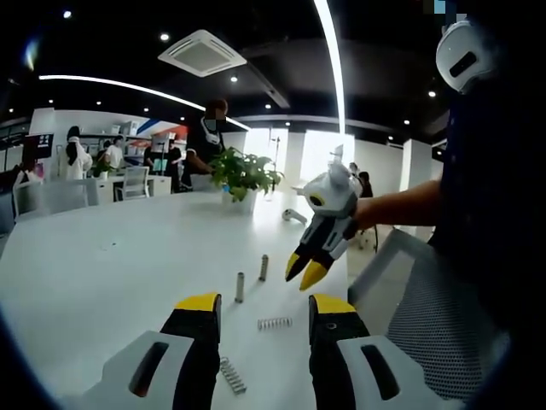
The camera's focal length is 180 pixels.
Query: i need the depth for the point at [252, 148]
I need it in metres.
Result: 5.75 m
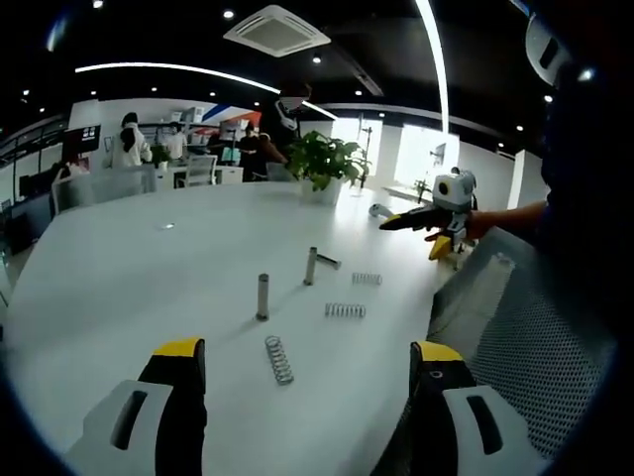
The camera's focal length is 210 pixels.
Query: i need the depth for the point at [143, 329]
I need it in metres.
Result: 0.16 m
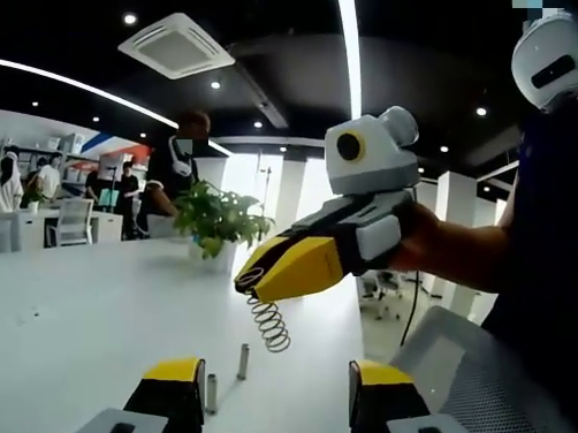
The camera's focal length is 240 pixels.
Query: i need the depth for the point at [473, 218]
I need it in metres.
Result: 4.27 m
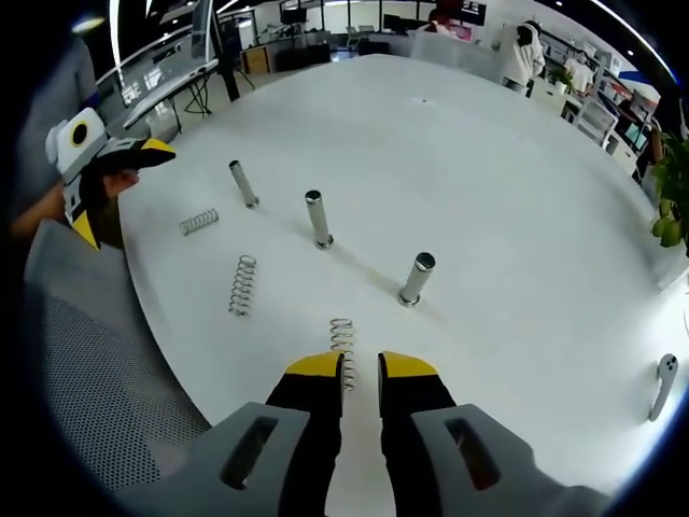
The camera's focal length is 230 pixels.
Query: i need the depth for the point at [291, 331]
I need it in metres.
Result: 0.16 m
